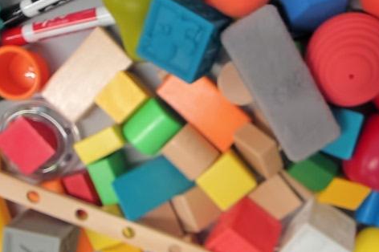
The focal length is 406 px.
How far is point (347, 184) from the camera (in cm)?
41.5
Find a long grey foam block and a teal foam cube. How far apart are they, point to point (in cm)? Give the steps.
Long grey foam block: at (281, 81), depth ~ 35.0 cm
Teal foam cube: at (181, 34), depth ~ 33.6 cm
Gap across the image ~ 9.0 cm
Depth gap = 35.0 - 33.6 = 1.4 cm
Distance = sqrt(gap across the image**2 + depth gap**2) = sqrt(9.0**2 + 1.4**2) = 9.1 cm
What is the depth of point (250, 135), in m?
0.40
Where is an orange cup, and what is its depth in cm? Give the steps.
Location: (13, 71)
Edges: (18, 47), (18, 100)
Apparent span = 100 - 47 = 53 px
Physical span ~ 5.3 cm
Distance = focal length * physical span / apparent span = 406 * 5.3 / 53 = 40.6 cm
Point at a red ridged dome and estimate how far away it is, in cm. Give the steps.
Location: (352, 58)
Edges: (332, 17), (373, 98)
Apparent span = sqrt((373 - 332)**2 + (98 - 17)**2) = 91 px
Physical span ~ 7.9 cm
Distance = focal length * physical span / apparent span = 406 * 7.9 / 91 = 35.2 cm
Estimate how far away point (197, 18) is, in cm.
32.8
